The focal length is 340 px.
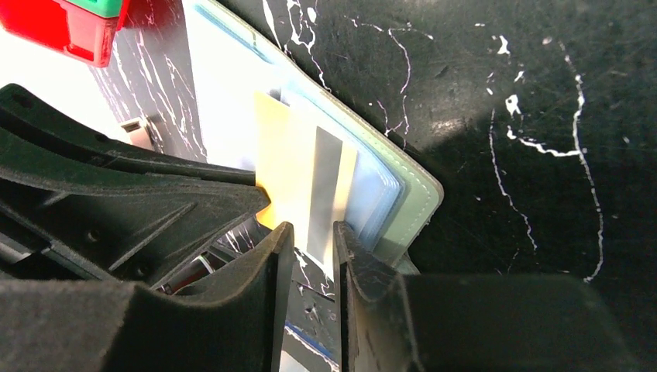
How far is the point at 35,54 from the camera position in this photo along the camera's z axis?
530mm

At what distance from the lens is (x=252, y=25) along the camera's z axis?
5.66 inches

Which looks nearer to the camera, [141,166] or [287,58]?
[287,58]

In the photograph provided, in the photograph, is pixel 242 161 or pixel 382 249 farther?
pixel 242 161

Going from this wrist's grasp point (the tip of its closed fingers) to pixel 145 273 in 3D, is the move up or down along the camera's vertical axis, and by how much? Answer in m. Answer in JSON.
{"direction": "down", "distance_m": 0.024}

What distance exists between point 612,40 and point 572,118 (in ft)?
0.051

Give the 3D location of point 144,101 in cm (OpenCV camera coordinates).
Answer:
(-19.5, -9.2, 35.2)

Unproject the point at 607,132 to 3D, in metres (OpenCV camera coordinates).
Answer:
(0.056, -0.012, 0.067)

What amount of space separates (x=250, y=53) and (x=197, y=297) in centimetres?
11.4

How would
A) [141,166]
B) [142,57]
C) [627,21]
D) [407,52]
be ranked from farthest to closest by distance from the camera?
[142,57] > [141,166] > [407,52] > [627,21]

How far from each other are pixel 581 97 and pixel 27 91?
20.3 cm

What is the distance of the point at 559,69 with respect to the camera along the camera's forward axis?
0.068m

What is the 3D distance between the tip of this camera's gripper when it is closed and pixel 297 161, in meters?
0.031

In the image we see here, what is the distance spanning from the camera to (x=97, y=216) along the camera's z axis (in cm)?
15.2

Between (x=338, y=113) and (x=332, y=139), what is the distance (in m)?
0.010

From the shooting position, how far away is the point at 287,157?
0.154m

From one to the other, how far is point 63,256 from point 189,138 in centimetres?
16.3

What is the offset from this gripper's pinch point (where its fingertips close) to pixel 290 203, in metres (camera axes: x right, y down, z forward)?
(-0.012, -0.011, 0.021)

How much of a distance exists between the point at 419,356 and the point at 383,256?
0.105 m

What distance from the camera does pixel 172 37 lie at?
0.217 meters

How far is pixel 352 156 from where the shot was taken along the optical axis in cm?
12.5

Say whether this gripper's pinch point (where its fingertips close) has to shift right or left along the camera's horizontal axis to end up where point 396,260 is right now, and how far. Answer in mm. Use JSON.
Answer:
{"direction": "right", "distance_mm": 34}

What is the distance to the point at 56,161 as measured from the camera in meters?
0.134

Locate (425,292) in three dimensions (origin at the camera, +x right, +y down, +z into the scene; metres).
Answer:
(0.010, 0.010, 0.033)

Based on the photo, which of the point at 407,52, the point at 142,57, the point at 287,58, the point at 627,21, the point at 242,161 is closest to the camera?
the point at 627,21

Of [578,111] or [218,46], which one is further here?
[218,46]

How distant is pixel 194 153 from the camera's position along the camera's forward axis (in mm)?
298
